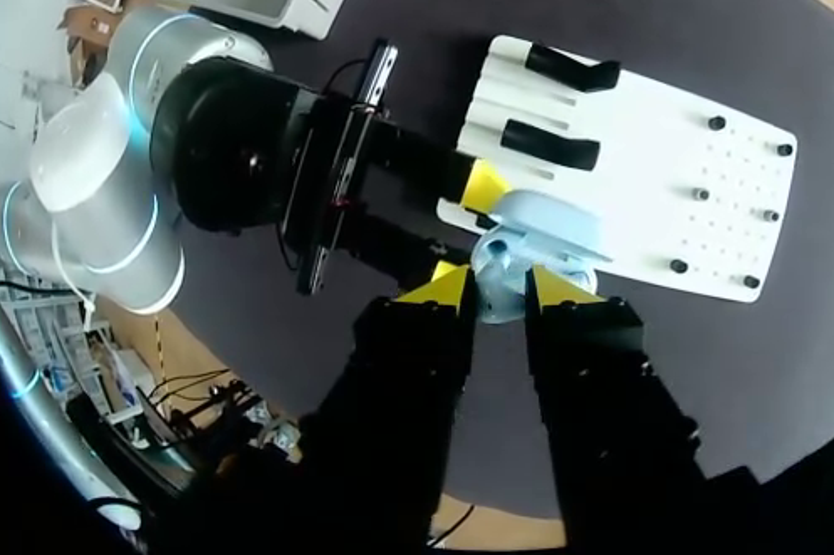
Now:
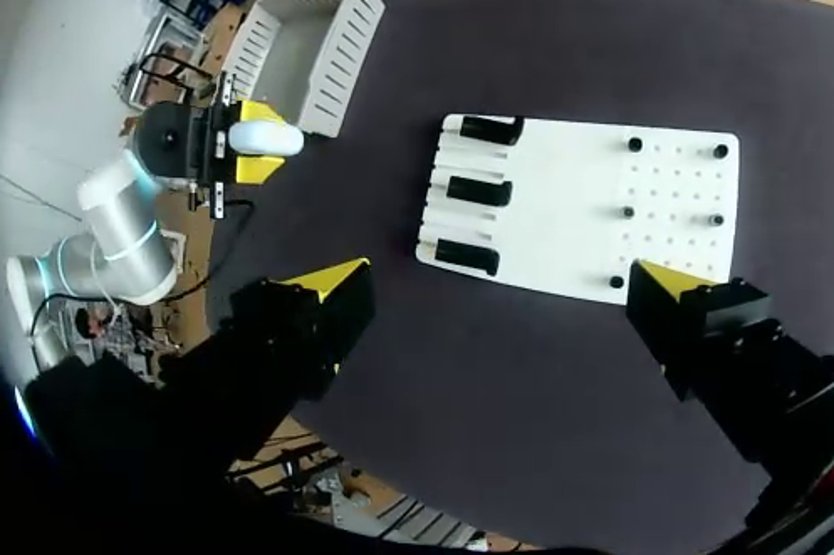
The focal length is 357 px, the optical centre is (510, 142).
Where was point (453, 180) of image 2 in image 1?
[512, 125]
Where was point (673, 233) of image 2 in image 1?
[733, 222]
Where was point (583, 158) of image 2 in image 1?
[662, 125]
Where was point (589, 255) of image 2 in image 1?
[661, 235]
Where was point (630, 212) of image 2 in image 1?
[705, 195]
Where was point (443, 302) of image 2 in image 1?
hidden
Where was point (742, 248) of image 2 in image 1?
[781, 247]
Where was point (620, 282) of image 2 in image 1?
[682, 268]
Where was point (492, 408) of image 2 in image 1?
[515, 393]
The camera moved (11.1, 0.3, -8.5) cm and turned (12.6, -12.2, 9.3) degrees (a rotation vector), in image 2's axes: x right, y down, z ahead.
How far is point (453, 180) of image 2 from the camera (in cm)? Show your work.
Same point in image 1: (512, 125)
Lens distortion: small
With the camera's turn undone = (512, 125) rotated by (-12.6, 12.2, -9.3) degrees = (593, 198)
Shift in x = 593 - 453 = 140 px
Pixels from centre = 593 - 510 = 83 px
Depth = (focal length * move right - pixels from centre * move ahead) / shift = (357 * 11.1 - 83 * (-8.5)) / 140 = (3962.7 - (-705.5)) / 140 = 4668.2 / 140 = 33.3 cm
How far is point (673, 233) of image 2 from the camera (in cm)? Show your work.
Same point in image 1: (733, 222)
Lens distortion: too large to triangulate
Depth by eye ~ 27.4 cm
